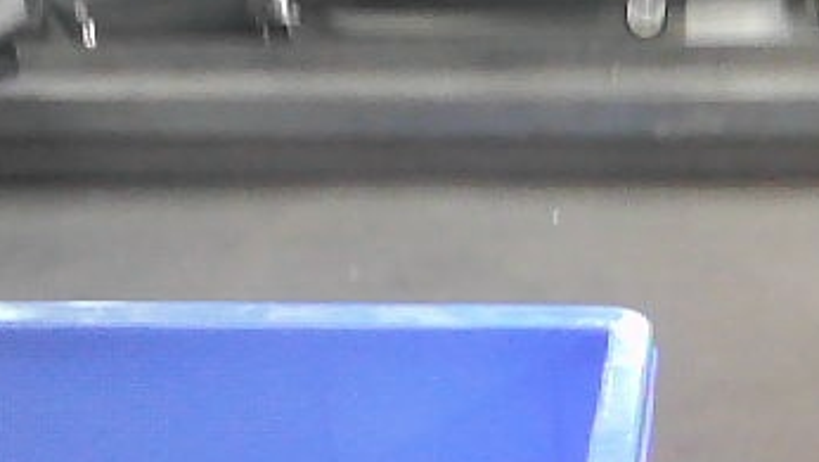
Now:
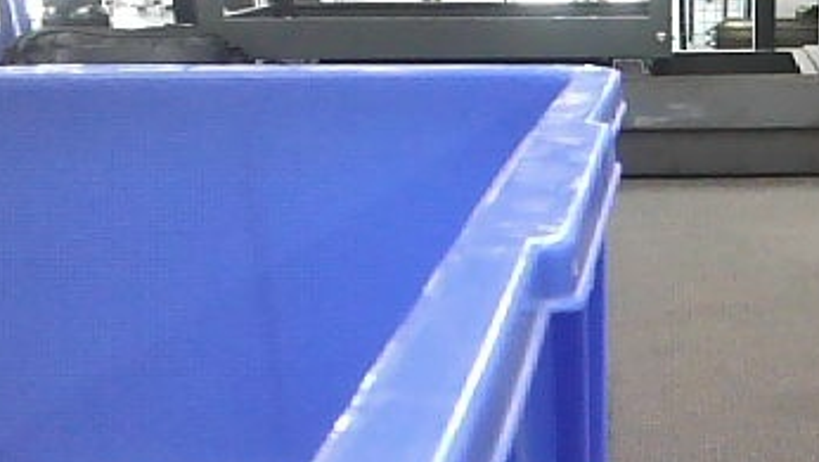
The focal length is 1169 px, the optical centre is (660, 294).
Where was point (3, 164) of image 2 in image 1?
[103, 396]
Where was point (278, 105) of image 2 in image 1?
[347, 352]
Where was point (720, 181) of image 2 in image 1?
[739, 182]
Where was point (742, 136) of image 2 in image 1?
[760, 141]
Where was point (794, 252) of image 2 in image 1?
[808, 297]
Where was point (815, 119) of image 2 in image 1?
out of view
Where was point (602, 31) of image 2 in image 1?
out of view
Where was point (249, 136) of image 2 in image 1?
[322, 376]
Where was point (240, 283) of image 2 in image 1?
out of view
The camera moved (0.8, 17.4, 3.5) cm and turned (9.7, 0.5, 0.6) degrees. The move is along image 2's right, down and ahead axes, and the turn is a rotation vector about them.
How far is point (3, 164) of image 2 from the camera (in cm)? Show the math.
Same point in image 1: (103, 396)
Lens distortion: small
Without the rotation = (103, 396) rotated by (-9.7, -0.5, -0.6) degrees = (75, 607)
Disparity in y = 607 - 164 = 443 px
Pixels from centre = 607 - 294 = 313 px
Depth = (focal length * move down - pixels from centre * move ahead) / disparity = (1169 * 17.4 - 313 * 3.5) / 443 = (20340.6 - 1095.5) / 443 = 19245.1 / 443 = 43.4 cm
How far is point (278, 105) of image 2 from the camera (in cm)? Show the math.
Same point in image 1: (347, 352)
Lens distortion: small
Without the rotation = (347, 352) rotated by (-9.7, -0.5, -0.6) degrees = (330, 558)
Disparity in y = 558 - 105 = 453 px
Pixels from centre = 558 - 294 = 264 px
Depth = (focal length * move down - pixels from centre * move ahead) / disparity = (1169 * 17.4 - 264 * 3.5) / 453 = (20340.6 - 924) / 453 = 19416.6 / 453 = 42.9 cm
